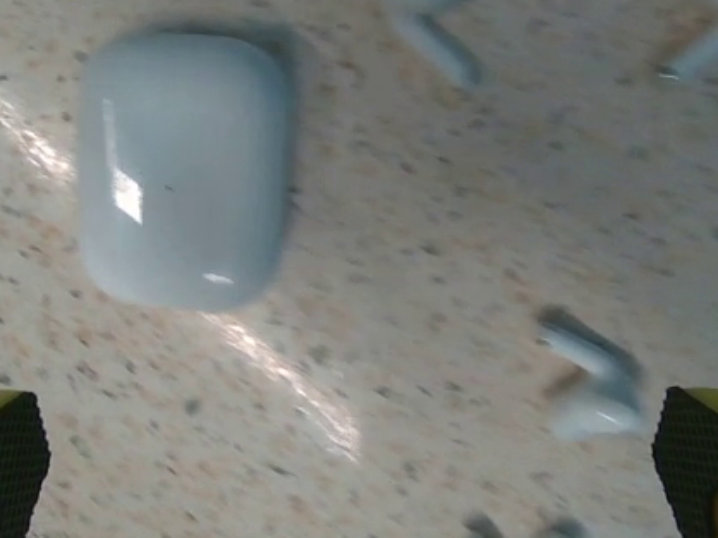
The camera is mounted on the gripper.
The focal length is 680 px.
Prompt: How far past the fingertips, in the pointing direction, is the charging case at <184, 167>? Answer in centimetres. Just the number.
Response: 5.9

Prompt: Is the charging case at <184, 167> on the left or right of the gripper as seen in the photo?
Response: left

